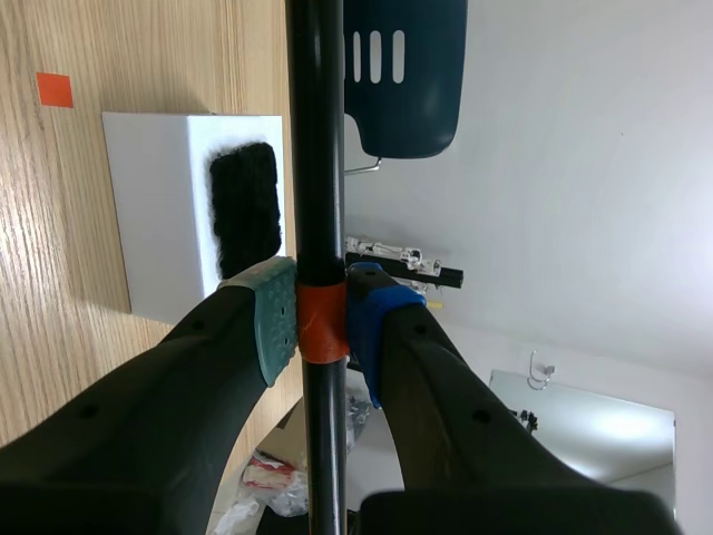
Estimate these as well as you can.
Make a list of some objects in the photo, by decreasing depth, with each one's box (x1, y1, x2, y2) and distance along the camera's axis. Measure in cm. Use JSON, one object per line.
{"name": "clear plastic bag", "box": [346, 388, 372, 453], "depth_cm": 230.4}
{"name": "clear plastic bag", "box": [241, 453, 307, 517], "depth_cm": 213.7}
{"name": "dark blue plastic chair", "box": [344, 0, 468, 158], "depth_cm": 99.9}
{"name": "white box", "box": [102, 113, 285, 324], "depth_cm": 28.6}
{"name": "orange square sticker", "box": [37, 72, 74, 108], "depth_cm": 26.6}

